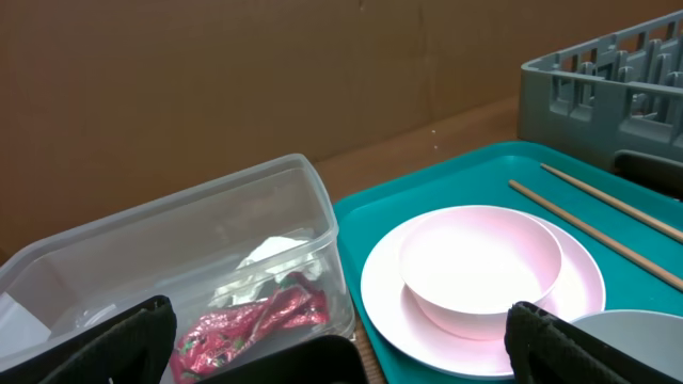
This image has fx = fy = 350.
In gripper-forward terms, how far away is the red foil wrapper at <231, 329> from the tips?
14.1 cm

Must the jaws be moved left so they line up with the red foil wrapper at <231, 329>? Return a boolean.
True

